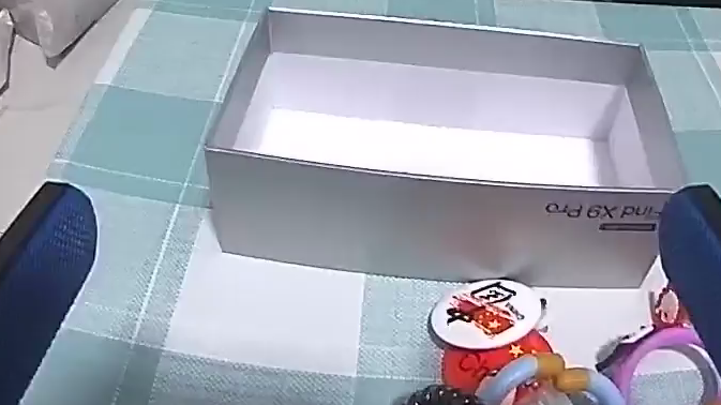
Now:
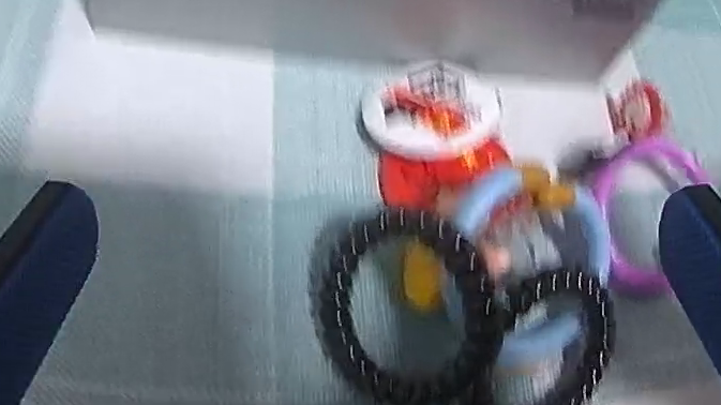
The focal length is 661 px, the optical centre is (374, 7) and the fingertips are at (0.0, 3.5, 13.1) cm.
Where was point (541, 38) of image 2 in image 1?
[580, 252]
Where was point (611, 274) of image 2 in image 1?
out of view
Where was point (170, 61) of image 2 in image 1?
[282, 276]
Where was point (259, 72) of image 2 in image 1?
[353, 285]
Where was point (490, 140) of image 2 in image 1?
[531, 337]
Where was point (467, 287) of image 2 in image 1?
out of view
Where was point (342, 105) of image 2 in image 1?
[417, 310]
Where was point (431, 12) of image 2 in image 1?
[489, 236]
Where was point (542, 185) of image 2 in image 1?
[558, 371]
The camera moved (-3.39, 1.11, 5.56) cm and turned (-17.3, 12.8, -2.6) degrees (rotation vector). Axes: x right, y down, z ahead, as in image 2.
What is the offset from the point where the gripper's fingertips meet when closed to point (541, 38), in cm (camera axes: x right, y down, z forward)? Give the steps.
Same point in image 1: (580, 252)
Lens distortion: too large to triangulate
Depth by eye ≈ 21.0 cm
Right of the camera = (x − centre x) × depth / focal length = (541 − 374) × 21.0 / 661 = 5.3 cm
Down from the camera = (y − centre y) × depth / focal length = (38 − 7) × 21.0 / 661 = 1.0 cm
From the fingertips = (right, down, depth) − fingertips = (5.3, 1.0, 21.0) − (0.0, 3.5, 13.1) = (5.3, -2.5, 7.9) cm
Between the fingers? no
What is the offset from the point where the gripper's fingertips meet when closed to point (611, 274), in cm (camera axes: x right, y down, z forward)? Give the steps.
Same point in image 1: out of view, so can't triangulate
Depth by eye ≈ 17.7 cm
Right of the camera ≈ 7.1 cm
Down from the camera ≈ 8.0 cm
From the fingertips = (right, down, depth) − fingertips = (7.1, 8.0, 17.7) − (0.0, 3.5, 13.1) = (7.1, 4.5, 4.6) cm
Between the fingers? no
